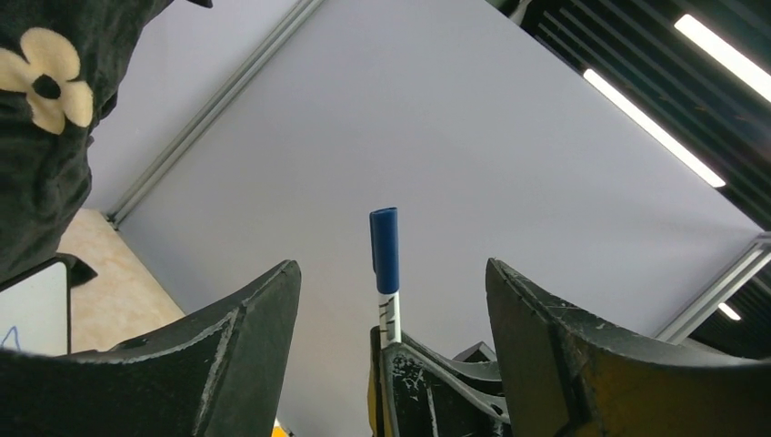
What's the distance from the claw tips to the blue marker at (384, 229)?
2.9 cm
